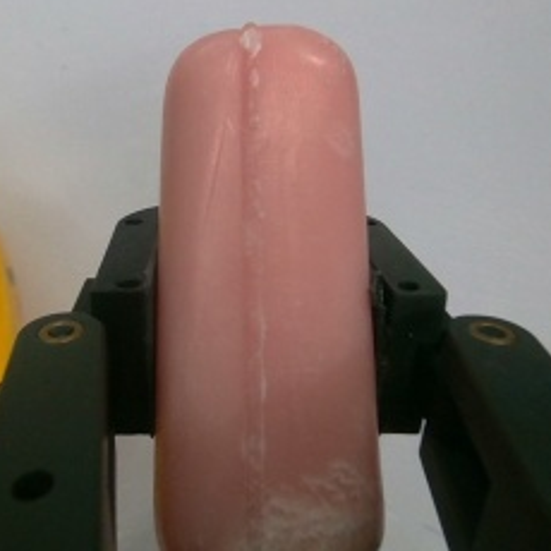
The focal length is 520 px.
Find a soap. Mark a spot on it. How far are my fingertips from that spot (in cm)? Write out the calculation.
Where the fingertips would meet: at (236, 241), depth ≈ 10.8 cm
Soap: at (267, 482), depth ≈ 6.9 cm
Forward = object depth - fingertip depth = 6.9 - 10.8 = -3.9 cm
Right of the fingertips ≈ 0.2 cm
Down from the fingertips ≈ 3.4 cm
Distance = √(forward² + right² + down²) = √((-3.9)² + 0.2² + 3.4²) = 5.2 cm
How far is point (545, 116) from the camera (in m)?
0.245
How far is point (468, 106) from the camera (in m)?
0.244
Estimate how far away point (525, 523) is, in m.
0.052
